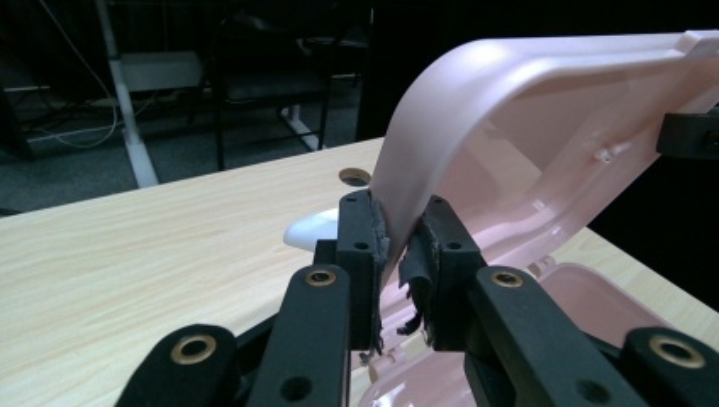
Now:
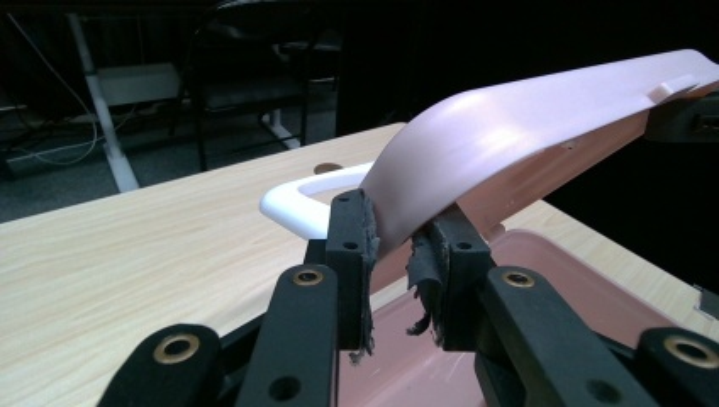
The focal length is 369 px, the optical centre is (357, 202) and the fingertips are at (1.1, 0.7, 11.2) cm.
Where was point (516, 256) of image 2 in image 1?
[564, 292]
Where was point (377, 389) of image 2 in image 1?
out of view
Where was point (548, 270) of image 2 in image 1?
[593, 305]
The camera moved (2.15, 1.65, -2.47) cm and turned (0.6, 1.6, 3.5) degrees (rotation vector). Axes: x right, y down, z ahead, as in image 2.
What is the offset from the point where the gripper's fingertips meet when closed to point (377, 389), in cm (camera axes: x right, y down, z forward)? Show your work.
Match in image 1: out of view, so can't triangulate
Depth ≈ 29.4 cm
Right of the camera = (x - centre x) × depth / focal length = (377 - 357) × 29.4 / 369 = 1.6 cm
Down from the camera = (y - centre y) × depth / focal length = (389 - 202) × 29.4 / 369 = 14.9 cm
From the fingertips = (right, down, depth) - fingertips = (1.6, 14.9, 29.4) - (1.1, 0.7, 11.2) = (0.5, 14.2, 18.2) cm
If I closed now, would that point be between the fingertips? no
